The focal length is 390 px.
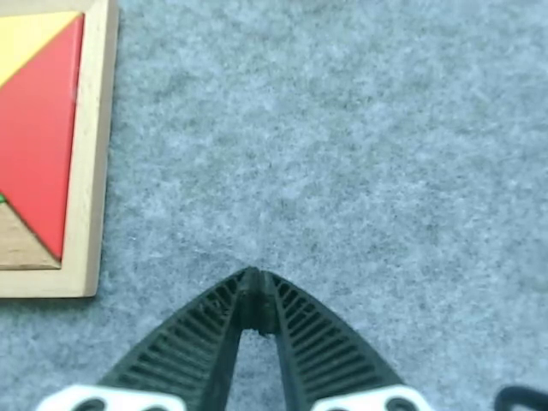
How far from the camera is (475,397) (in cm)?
12.9

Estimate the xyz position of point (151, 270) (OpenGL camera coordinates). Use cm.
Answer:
(-4.9, -2.4, -14.4)

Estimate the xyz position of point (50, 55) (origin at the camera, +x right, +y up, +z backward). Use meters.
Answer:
(-0.092, 0.059, -0.151)

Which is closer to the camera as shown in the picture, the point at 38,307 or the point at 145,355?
the point at 145,355

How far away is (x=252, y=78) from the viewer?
0.507 ft

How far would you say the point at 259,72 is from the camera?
155mm

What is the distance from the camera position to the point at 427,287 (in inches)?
5.36

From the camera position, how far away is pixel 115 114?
0.512 feet

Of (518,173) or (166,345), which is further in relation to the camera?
(518,173)

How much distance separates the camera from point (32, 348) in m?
0.142

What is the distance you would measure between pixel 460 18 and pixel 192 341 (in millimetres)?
151

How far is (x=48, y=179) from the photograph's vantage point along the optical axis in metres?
0.142

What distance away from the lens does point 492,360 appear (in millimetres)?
130

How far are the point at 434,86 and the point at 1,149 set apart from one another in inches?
6.52

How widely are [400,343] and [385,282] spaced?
2.1 centimetres

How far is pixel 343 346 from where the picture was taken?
0.092 m

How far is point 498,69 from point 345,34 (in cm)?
6.0

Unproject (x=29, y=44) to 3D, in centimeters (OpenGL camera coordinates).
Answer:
(-10.1, 6.4, -15.3)

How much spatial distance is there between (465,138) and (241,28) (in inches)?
3.87

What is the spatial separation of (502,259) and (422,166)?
4.2cm

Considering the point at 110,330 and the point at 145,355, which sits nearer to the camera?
the point at 145,355
